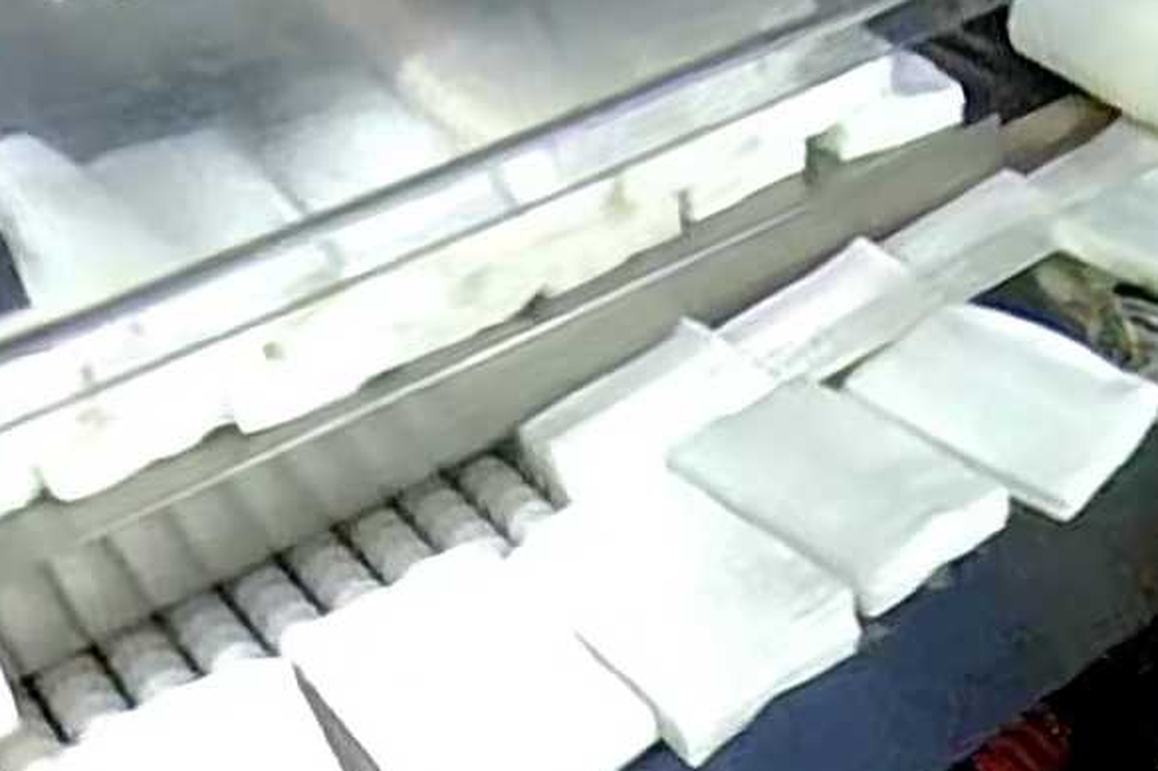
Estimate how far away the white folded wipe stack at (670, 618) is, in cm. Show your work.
Edges: (562, 509), (745, 728)
Real span: about 9.3 cm
Apparent span = sqrt((745 - 562)^2 + (728 - 509)^2) = 285 px
Focal length: about 1500 px
Distance = focal length * real span / apparent span = 1500 * 9.3 / 285 = 48.9 cm
